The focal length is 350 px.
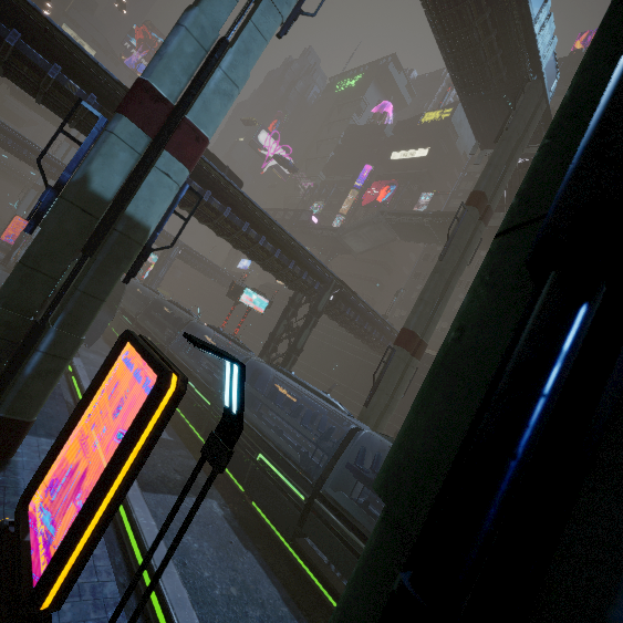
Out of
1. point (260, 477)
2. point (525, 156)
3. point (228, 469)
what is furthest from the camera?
point (525, 156)

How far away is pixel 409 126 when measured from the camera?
217 ft

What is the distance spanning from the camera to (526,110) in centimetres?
2117

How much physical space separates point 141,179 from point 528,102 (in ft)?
74.7

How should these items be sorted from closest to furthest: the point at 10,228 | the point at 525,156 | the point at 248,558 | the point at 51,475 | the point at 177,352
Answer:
the point at 51,475
the point at 248,558
the point at 177,352
the point at 525,156
the point at 10,228

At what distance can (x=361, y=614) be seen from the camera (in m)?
0.89

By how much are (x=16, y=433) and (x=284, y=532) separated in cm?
958

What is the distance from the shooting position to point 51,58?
13.1 meters

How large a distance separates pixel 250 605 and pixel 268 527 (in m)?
4.61

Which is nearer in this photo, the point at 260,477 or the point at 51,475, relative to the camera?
the point at 51,475

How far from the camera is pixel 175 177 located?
9.84m

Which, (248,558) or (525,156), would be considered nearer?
(248,558)

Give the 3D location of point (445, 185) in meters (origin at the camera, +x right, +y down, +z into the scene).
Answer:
(23.79, -22.39, 63.70)

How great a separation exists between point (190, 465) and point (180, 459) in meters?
0.56

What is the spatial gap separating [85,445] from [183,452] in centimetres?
533

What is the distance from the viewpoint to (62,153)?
54992 millimetres

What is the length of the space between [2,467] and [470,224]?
874 inches

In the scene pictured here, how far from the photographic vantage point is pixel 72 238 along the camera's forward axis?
8637mm

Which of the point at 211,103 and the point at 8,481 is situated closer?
the point at 8,481

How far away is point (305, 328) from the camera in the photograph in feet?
80.2

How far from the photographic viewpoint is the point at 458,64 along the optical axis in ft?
78.5

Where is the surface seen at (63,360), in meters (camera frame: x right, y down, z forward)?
(-6.50, 1.28, 9.12)

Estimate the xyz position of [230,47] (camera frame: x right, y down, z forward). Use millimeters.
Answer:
(-2327, -7609, 10207)
